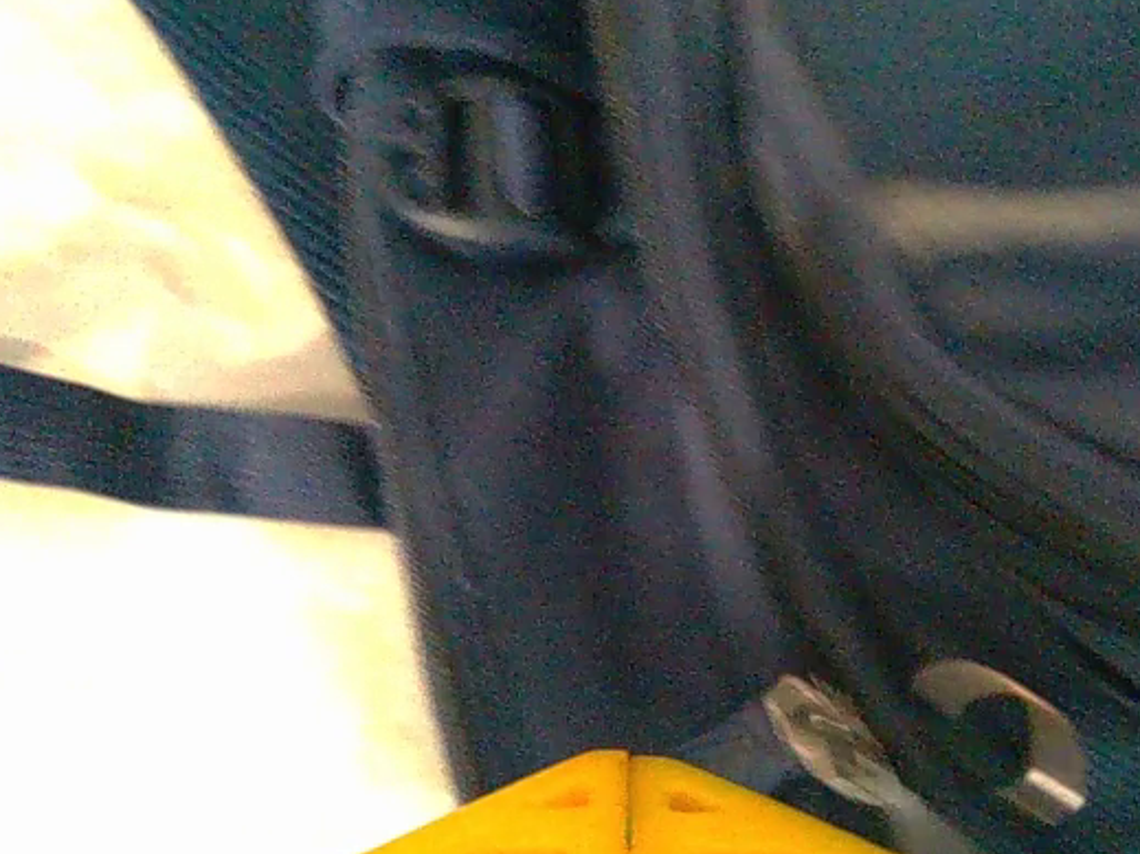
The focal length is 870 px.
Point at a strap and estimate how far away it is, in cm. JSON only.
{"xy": [18, 424], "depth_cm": 18.3}
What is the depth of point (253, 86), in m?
0.197
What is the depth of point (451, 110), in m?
0.165
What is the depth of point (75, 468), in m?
0.185
